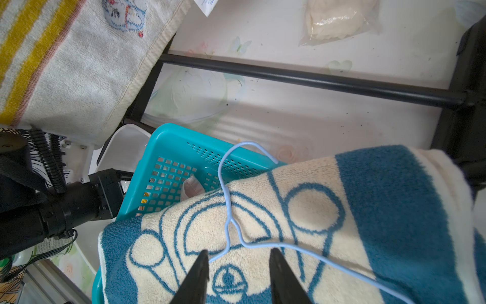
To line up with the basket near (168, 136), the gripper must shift left.
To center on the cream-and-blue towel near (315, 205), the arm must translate right.
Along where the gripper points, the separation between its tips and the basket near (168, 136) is 17.0 cm.
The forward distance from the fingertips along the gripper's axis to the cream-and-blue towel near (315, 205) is 4.7 cm.
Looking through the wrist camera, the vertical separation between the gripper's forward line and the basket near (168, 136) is 0.4 cm up.
